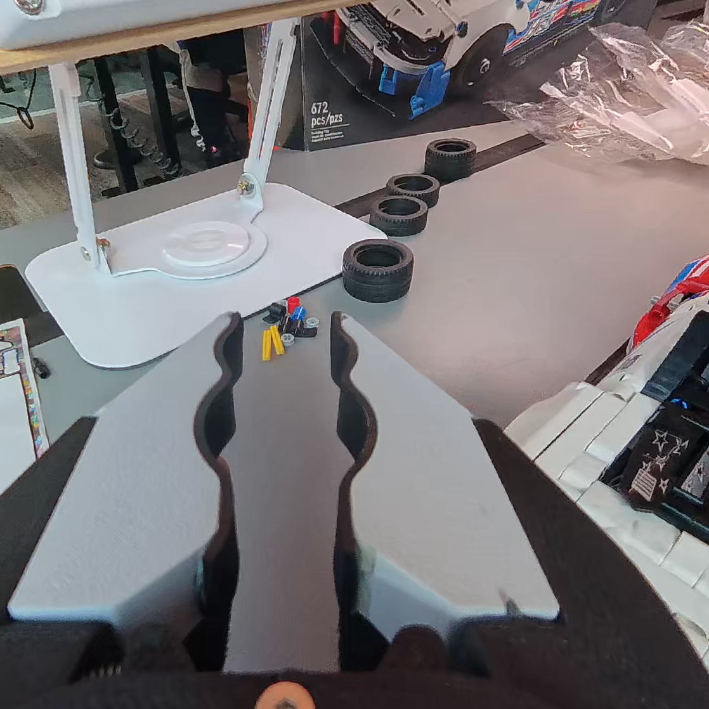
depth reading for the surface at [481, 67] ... 54 centimetres
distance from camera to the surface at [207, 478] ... 8 centimetres
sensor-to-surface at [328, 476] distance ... 22 centimetres
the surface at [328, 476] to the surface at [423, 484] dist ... 14 centimetres
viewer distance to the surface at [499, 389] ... 27 centimetres
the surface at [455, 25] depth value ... 51 centimetres
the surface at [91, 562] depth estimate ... 6 centimetres
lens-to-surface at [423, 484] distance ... 8 centimetres
